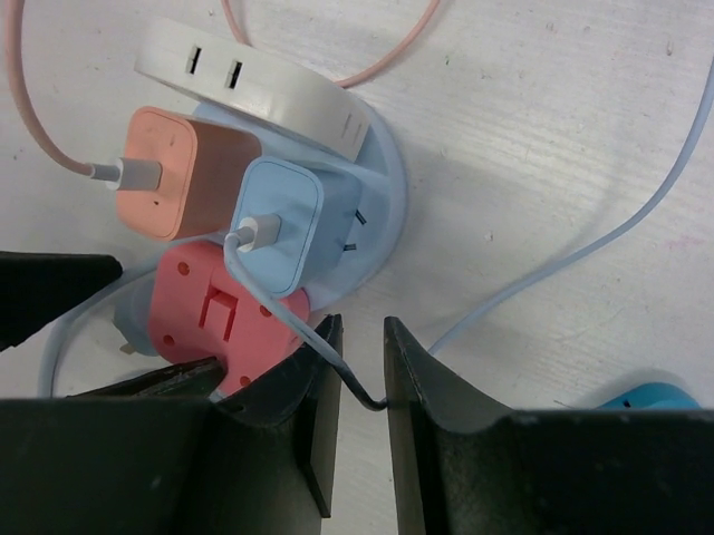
Suppose a radar at the camera lens pinged once. Would the echo off the pink charger arrive before the echo off the white adapter?
Answer: no
Splitting the image down the middle, would the left piece hold more or less of the pink charger than the right piece?
Answer: more
Suppose the photo is turned upside down. Does the pink charger end up nearer the top than the plug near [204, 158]?
Answer: yes
Would the white adapter need a longer hook than the pink charger to pull it in to the camera?
Answer: no
